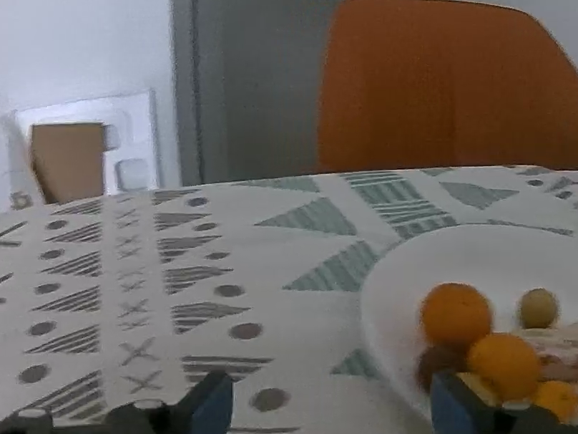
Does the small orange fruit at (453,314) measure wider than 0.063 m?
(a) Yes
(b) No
(b)
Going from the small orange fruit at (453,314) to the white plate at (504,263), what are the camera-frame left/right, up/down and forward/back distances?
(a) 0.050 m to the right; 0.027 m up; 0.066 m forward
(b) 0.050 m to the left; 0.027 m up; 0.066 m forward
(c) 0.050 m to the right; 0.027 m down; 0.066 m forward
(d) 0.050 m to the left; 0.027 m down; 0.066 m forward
(a)
